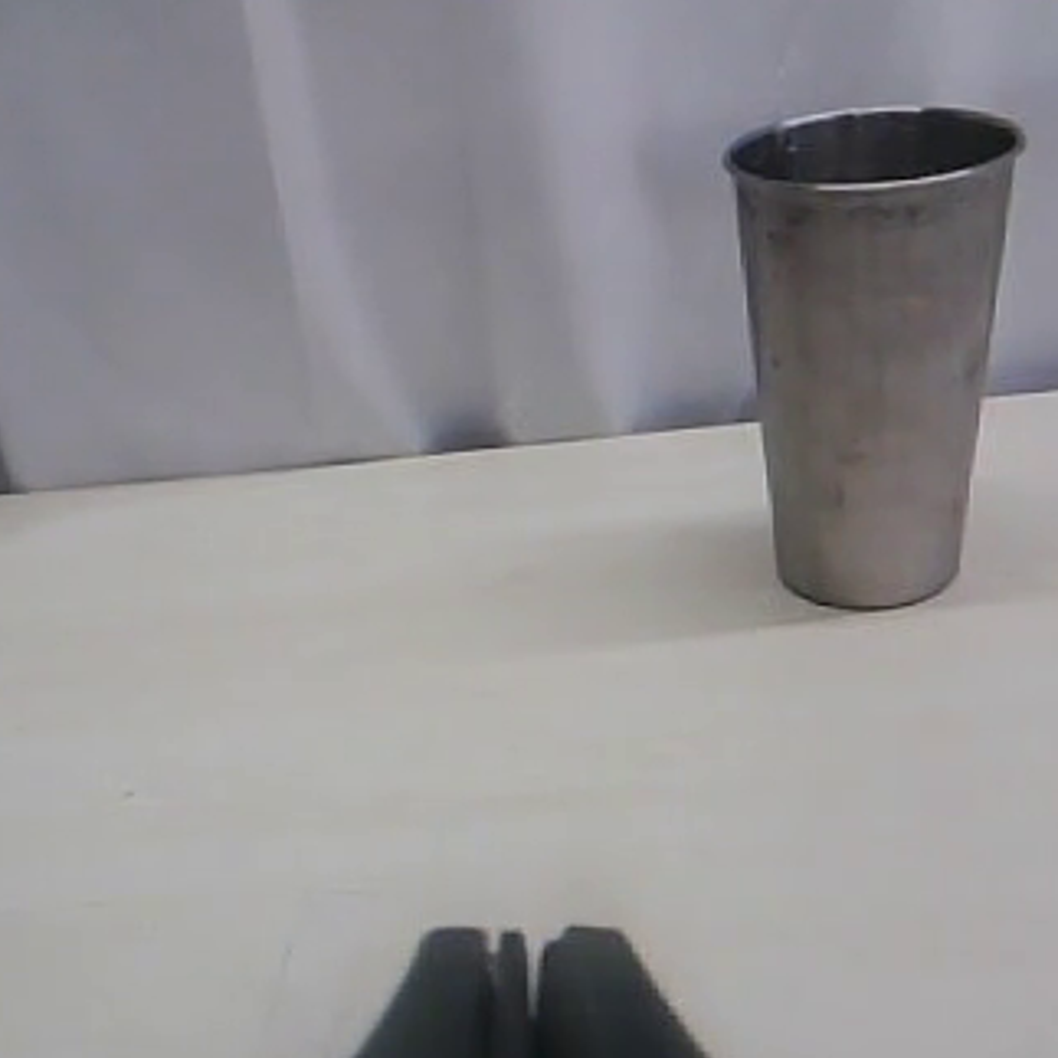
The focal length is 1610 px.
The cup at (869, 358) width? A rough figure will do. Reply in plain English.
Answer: 7 centimeters
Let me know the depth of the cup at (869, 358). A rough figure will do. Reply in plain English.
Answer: About 48 centimeters.
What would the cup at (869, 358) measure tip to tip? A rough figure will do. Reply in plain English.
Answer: I'd guess 16 centimeters.
